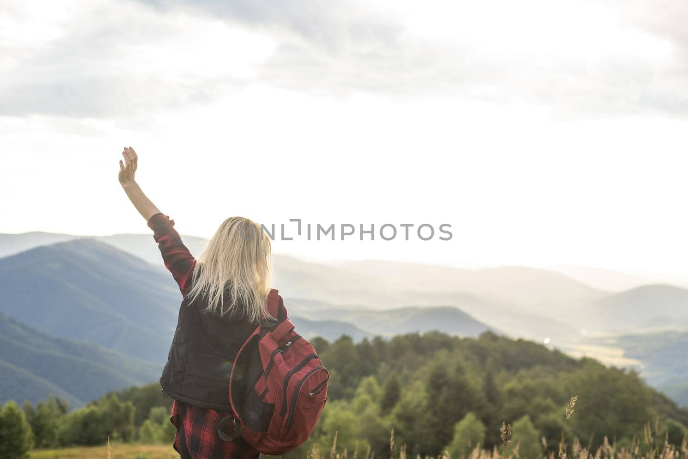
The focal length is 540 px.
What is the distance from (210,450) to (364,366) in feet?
246

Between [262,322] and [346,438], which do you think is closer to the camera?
[262,322]

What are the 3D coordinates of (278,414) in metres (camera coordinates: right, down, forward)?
(-0.33, 0.93, 2.72)

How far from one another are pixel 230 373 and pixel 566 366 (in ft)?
275

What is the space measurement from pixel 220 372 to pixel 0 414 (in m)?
55.5

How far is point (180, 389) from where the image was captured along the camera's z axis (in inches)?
114

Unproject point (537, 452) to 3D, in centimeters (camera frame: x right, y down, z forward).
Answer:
(1324, 1525, 3712)

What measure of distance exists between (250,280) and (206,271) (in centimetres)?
25

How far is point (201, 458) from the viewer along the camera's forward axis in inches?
113

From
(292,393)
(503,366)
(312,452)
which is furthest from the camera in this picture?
(503,366)

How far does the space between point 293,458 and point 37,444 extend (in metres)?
40.7

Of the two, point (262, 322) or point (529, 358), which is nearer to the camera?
point (262, 322)

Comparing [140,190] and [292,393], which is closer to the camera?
[292,393]

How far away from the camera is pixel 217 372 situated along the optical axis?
2843 mm

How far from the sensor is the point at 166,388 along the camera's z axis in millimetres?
2983

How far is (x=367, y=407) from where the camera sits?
47.7m

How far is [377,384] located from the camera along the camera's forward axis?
200ft

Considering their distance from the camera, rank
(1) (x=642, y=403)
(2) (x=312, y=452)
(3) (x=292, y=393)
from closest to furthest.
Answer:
(3) (x=292, y=393)
(2) (x=312, y=452)
(1) (x=642, y=403)

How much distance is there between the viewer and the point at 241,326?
2.90m

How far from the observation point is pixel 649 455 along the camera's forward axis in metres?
4.98

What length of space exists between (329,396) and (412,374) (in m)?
11.3

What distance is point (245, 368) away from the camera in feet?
9.31

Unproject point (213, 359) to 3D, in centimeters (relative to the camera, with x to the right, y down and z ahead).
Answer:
(-69, 69, 288)
